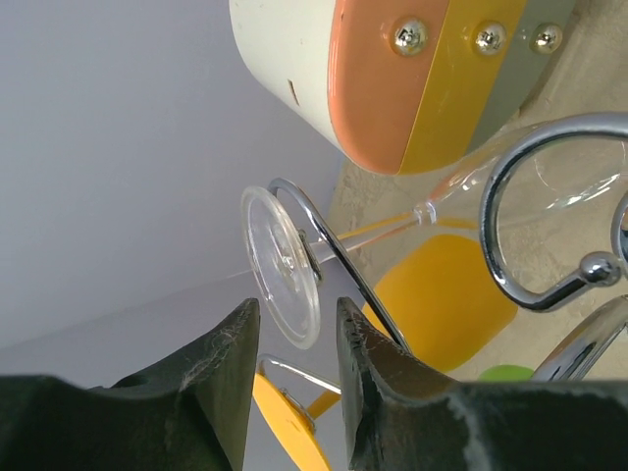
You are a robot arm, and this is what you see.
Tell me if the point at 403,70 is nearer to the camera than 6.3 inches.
No
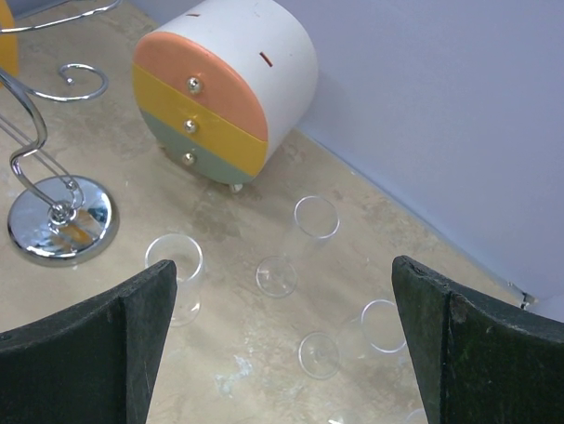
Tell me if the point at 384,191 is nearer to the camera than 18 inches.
No
